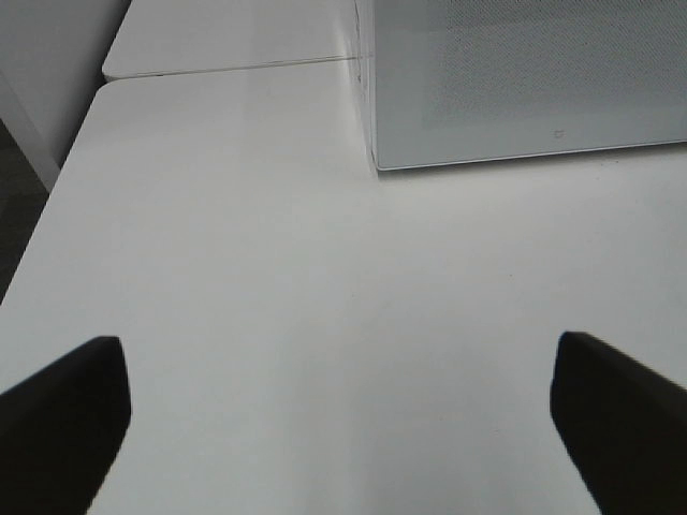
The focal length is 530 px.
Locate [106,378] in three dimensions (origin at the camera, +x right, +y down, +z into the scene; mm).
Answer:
(-48, 30, 109)

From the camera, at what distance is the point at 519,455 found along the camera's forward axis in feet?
1.137

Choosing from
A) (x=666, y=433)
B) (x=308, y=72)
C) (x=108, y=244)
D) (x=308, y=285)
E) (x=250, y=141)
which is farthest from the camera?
(x=308, y=72)

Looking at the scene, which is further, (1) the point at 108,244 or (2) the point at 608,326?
(1) the point at 108,244

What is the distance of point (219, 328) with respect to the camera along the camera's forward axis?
429mm

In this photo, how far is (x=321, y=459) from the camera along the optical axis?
35.5cm

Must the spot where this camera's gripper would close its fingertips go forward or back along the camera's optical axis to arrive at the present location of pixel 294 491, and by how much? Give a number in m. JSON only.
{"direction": "forward", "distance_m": 0.223}

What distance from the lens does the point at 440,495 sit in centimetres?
33.5

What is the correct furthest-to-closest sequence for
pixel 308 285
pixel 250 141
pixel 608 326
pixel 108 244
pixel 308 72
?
pixel 308 72 > pixel 250 141 > pixel 108 244 > pixel 308 285 > pixel 608 326

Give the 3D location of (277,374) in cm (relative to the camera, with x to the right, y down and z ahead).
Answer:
(-4.8, 10.6, 39.8)

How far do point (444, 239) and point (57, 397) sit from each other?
0.402m

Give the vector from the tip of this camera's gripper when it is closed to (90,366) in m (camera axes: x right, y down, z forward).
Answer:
(-0.048, -0.006, -0.018)

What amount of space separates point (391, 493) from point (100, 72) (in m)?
0.648

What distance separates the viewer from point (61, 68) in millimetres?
619

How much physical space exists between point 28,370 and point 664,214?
541mm

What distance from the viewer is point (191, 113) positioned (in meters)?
0.627

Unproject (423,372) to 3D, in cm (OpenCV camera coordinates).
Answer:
(6.0, 10.2, 38.9)

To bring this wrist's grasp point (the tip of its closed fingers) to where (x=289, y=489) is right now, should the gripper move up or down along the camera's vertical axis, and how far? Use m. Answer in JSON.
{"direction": "down", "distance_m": 0.133}

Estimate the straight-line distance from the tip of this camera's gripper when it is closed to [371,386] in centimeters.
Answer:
27.7

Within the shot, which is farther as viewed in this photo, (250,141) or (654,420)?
(250,141)

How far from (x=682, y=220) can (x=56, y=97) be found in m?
0.646

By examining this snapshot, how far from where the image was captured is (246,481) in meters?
0.350

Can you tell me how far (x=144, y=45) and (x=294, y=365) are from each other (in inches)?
21.49

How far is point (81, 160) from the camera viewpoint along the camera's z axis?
0.586 metres

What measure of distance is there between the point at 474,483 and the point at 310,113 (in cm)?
41.8

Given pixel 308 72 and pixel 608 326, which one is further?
pixel 308 72

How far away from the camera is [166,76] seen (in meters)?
0.685
